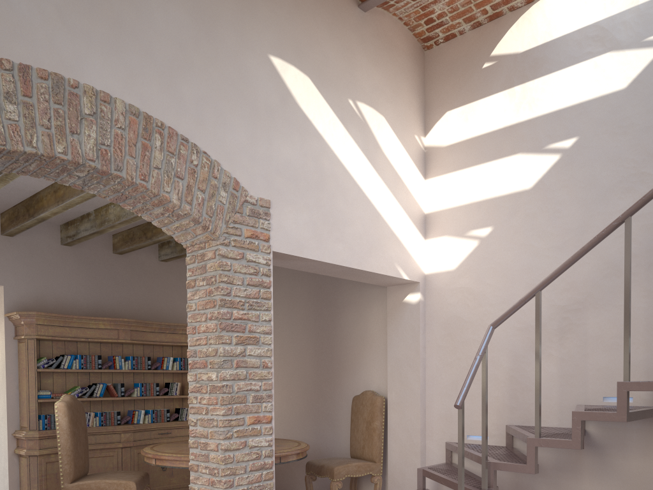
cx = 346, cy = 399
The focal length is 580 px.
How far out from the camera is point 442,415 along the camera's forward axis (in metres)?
5.33

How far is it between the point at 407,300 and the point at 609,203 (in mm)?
1871

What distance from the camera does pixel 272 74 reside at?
3.99 metres

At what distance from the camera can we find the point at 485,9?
4.81 meters

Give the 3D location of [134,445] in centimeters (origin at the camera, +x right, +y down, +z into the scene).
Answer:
(-220, 48, 600)

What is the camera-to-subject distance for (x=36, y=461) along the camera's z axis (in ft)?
17.5

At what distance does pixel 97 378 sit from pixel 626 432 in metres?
4.99

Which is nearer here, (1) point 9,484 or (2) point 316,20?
(2) point 316,20

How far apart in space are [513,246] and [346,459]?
8.20ft

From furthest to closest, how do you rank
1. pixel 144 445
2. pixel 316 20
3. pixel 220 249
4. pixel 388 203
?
pixel 144 445 > pixel 388 203 > pixel 316 20 > pixel 220 249

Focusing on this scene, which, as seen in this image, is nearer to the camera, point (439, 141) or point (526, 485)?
point (526, 485)

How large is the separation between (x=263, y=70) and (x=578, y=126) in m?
2.41

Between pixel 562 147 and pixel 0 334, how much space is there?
5245 mm

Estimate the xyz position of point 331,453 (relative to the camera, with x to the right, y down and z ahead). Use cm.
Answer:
(-15, 58, 629)

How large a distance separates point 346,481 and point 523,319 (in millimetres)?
2522

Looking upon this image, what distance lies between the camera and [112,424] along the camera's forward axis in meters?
5.97

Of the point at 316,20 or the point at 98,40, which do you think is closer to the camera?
the point at 98,40

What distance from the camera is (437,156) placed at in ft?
17.4

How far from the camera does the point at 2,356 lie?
17.9 feet

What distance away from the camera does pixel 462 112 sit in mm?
5103

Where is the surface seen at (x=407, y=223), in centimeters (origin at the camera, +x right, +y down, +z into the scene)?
(55, -158, 519)

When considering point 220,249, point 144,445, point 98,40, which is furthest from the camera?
point 144,445

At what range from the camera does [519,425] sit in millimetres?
4807
